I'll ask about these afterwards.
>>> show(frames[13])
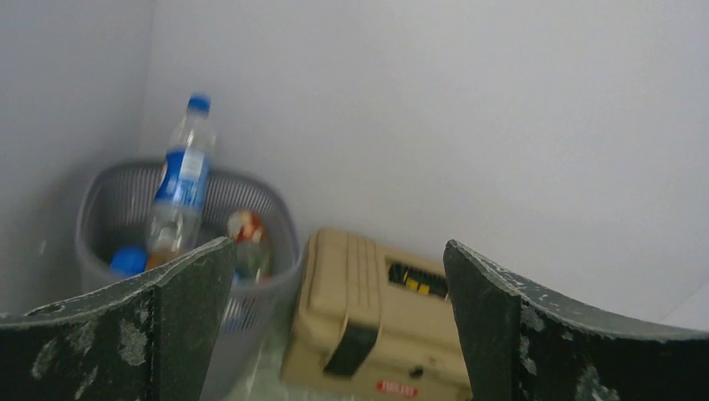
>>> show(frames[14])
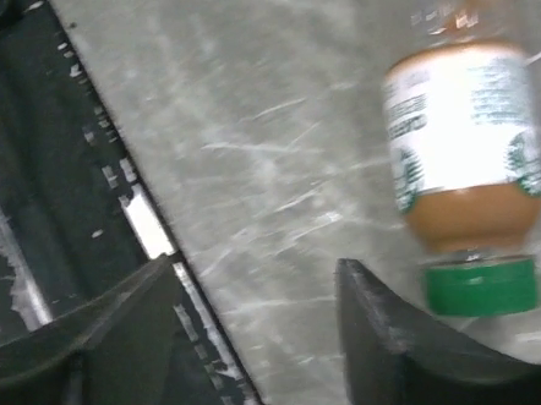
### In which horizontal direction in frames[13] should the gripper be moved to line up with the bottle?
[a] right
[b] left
b

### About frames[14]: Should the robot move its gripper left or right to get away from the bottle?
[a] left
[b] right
a

